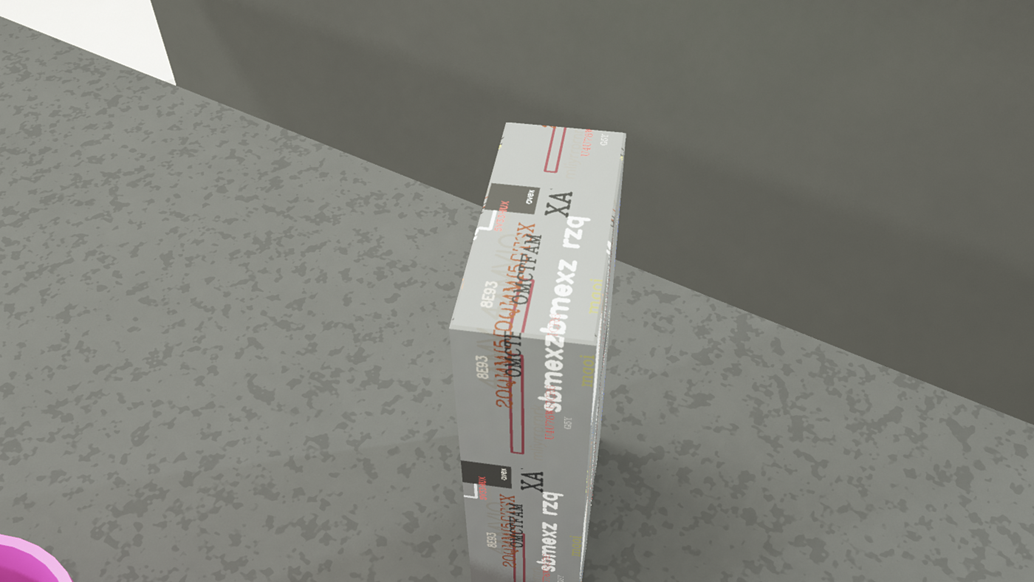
Operator: Out of the spot at pixel (812, 45) and the box at (536, 350), which is closer in?
(1) the spot at pixel (812, 45) (2) the box at (536, 350)
Robot: (2)
Operator: What depth does the camera see the spot at pixel (524, 218) at?
(1) 539 mm (2) 156 mm (3) 84 mm (4) 290 mm
Robot: (4)
Operator: Could you estimate how far the spot at pixel (570, 426) is from the camera?
(1) 77 mm (2) 284 mm (3) 147 mm (4) 548 mm
Robot: (2)
Operator: Out of the spot at pixel (863, 159) and the spot at pixel (551, 407), which is closer in?
(1) the spot at pixel (551, 407) (2) the spot at pixel (863, 159)
Robot: (1)
Operator: Say the depth of the spot at pixel (600, 485).
(1) 923 mm (2) 422 mm
Robot: (2)
Operator: Let me know the depth of the spot at pixel (501, 457).
(1) 188 mm (2) 301 mm (3) 117 mm (4) 483 mm
Robot: (2)
Operator: What's the straight distance from the box at (536, 350) over to the spot at pixel (501, 457)?
(1) 53 mm (2) 27 mm
Robot: (1)
